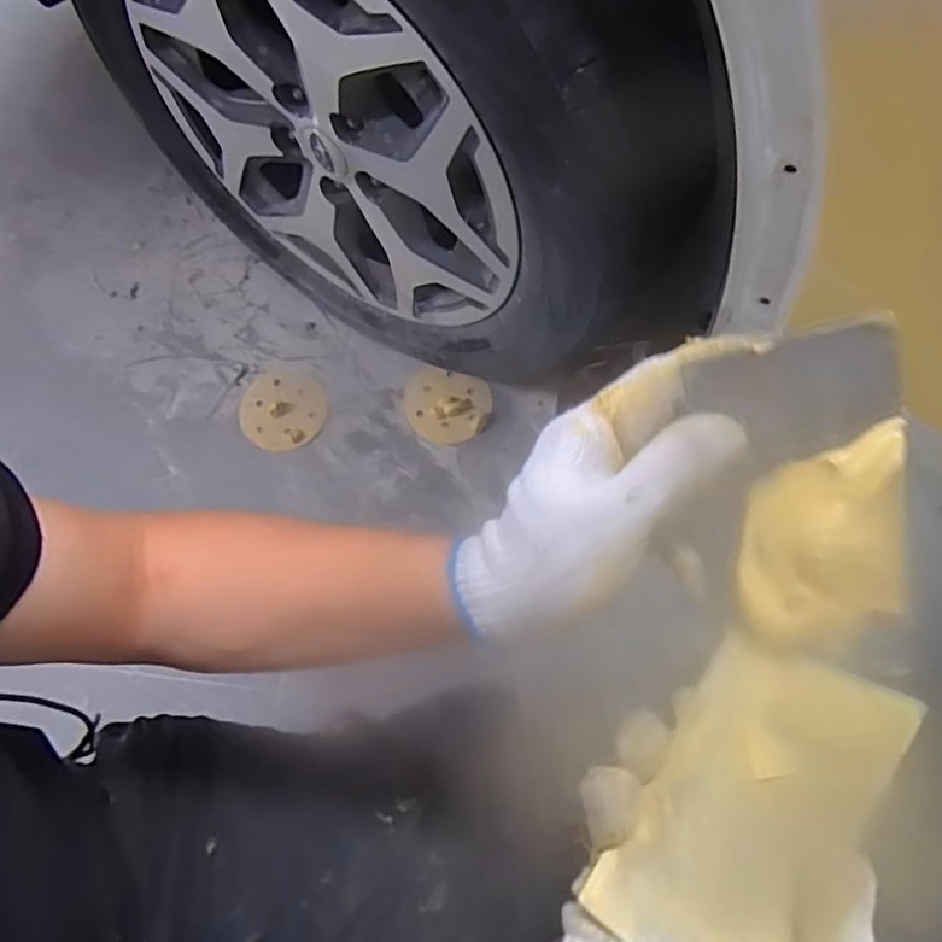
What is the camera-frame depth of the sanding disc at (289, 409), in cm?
94.6
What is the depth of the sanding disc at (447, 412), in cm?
93.9
